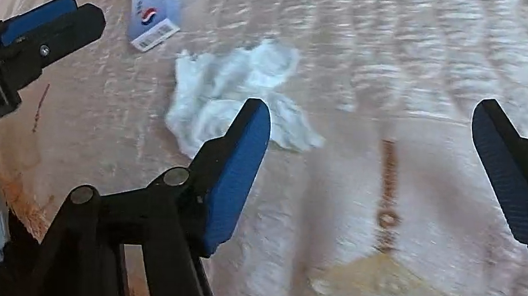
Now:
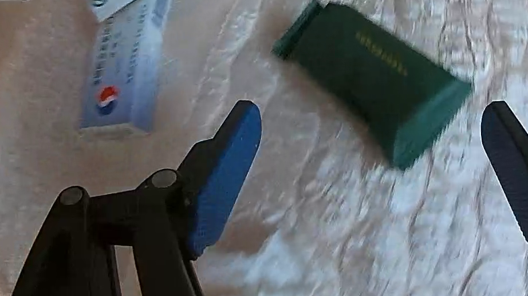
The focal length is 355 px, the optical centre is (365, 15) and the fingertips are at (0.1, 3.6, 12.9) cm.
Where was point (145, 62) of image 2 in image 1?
out of view
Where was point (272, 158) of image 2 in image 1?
[259, 10]
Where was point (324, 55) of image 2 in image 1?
out of view
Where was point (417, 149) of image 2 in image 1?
out of view
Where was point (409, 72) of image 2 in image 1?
out of view
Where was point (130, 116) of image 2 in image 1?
[166, 19]
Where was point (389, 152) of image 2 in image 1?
out of view
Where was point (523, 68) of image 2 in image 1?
out of view
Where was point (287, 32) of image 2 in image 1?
out of view
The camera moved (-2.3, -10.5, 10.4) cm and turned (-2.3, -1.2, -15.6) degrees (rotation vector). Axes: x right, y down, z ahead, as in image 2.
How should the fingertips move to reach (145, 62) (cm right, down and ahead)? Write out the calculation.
Same point in image 1: out of view, so can't triangulate
Depth ≈ 17.7 cm
Right of the camera ≈ -12.9 cm
Down from the camera ≈ 2.7 cm
From the fingertips = (right, down, depth) - fingertips = (-12.9, 2.7, 17.7) - (0.1, 3.6, 12.9) = (-13.0, -0.9, 4.8) cm
If I closed now, would that point be between the fingertips? no
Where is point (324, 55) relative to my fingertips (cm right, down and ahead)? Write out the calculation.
Same point in image 1: out of view, so can't triangulate
Depth ≈ 16.3 cm
Right of the camera = (x - centre x) * depth / focal length = (324 - 365) * 16.3 / 355 = -1.9 cm
Down from the camera = (y - centre y) * depth / focal length = (55 - 15) * 16.3 / 355 = 1.8 cm
From the fingertips = (right, down, depth) - fingertips = (-1.9, 1.8, 16.3) - (0.1, 3.6, 12.9) = (-2.0, -1.8, 3.4) cm
If I closed now, would that point be between the fingertips? no
